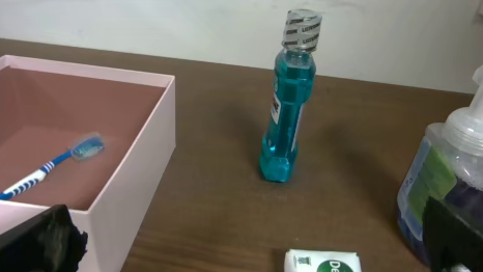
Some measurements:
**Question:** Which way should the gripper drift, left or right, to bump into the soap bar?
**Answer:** Right

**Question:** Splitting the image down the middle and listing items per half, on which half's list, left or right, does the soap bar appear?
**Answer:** Right

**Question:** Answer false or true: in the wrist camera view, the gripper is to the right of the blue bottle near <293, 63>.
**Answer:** False

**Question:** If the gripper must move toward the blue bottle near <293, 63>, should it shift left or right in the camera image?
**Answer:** Right

